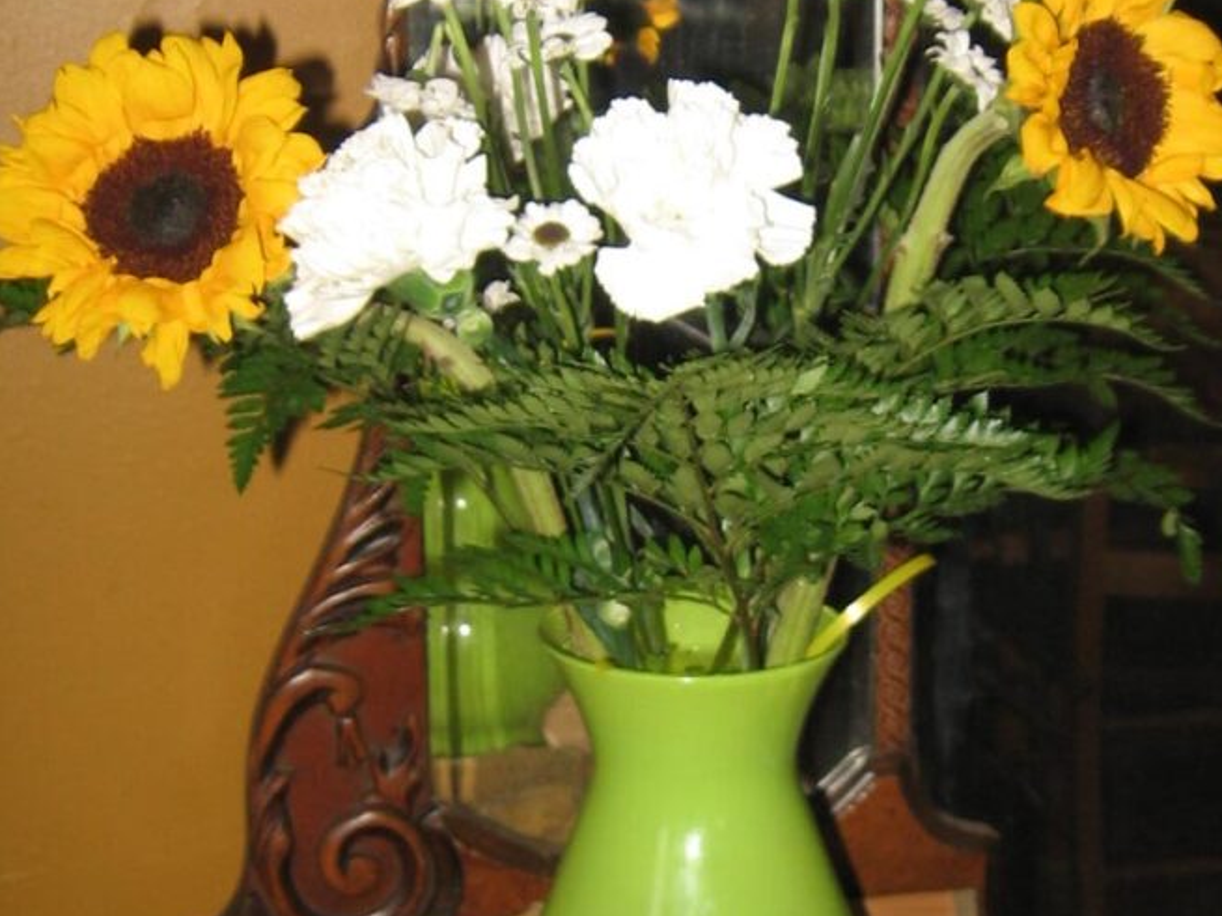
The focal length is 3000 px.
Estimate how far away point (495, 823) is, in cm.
126.5
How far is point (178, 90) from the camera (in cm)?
97.7
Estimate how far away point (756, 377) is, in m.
0.932
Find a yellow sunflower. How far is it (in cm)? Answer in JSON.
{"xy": [152, 196], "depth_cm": 96.5}
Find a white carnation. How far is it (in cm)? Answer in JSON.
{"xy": [689, 198], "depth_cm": 91.2}
